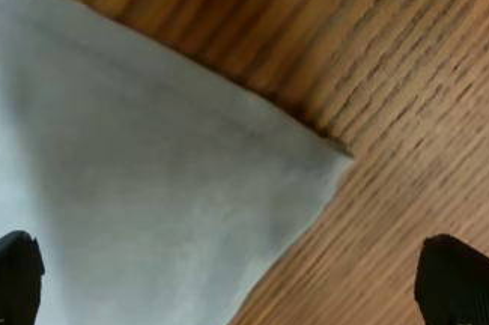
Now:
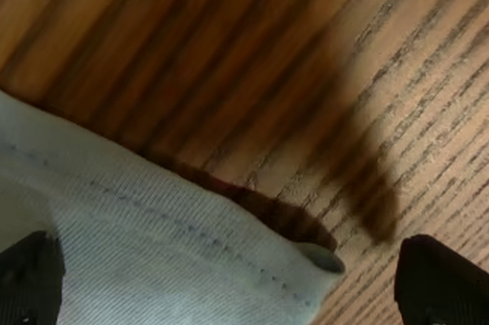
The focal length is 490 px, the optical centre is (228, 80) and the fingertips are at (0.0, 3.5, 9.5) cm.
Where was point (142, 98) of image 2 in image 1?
[197, 15]
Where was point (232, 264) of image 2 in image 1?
[264, 152]
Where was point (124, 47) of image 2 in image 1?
out of view
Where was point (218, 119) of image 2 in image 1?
[256, 33]
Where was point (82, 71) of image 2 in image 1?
out of view
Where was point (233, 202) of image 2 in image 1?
[267, 101]
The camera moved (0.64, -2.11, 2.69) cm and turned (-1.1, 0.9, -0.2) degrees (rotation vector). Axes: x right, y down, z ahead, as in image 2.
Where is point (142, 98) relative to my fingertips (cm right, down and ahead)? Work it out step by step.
Match in image 1: (197, 15)
Lens distortion: small
With the camera's turn undone = (197, 15) rotated by (1.1, -0.9, 0.2) degrees = (189, 5)
Parallax in y = 5 - 98 = -93 px
Pixels from centre = 5 - 80 = -75 px
Depth = (focal length × move down - pixels from centre × move ahead) / parallax = (490 × (-2.11) - (-75) × 2.69) / (-93) = (-1033.9 - (-201.75)) / (-93) = -832.15 / (-93) = 8.9 cm
Right of the camera = (x - centre x) × depth / focal length = (142 - 228) × 8.9 / 490 = -1.6 cm
Down from the camera = (y - centre y) × depth / focal length = (98 - 80) × 8.9 / 490 = 0.3 cm
From the fingertips = (right, down, depth) - fingertips = (-1.6, 0.3, 8.9) - (0.0, 3.5, 9.5) = (-1.6, -3.2, -0.6) cm
Between the fingers? no
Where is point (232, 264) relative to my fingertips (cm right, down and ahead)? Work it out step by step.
Match in image 1: (264, 152)
Lens distortion: small
With the camera's turn undone = (264, 152) rotated by (1.1, -0.9, 0.2) degrees = (256, 142)
Parallax in y = 142 - 264 = -122 px
Pixels from centre = 142 - 80 = 62 px
Depth = (focal length × move down - pixels from centre × move ahead) / parallax = (490 × (-2.11) - 62 × 2.69) / (-122) = (-1033.9 - 166.78) / (-122) = -1200.68 / (-122) = 9.8 cm
Right of the camera = (x - centre x) × depth / focal length = (232 - 228) × 9.8 / 490 = 0.1 cm
Down from the camera = (y - centre y) × depth / focal length = (264 - 80) × 9.8 / 490 = 3.7 cm
From the fingertips = (right, down, depth) - fingertips = (0.1, 3.7, 9.8) - (0.0, 3.5, 9.5) = (0.1, 0.2, 0.3) cm
Between the fingers? yes
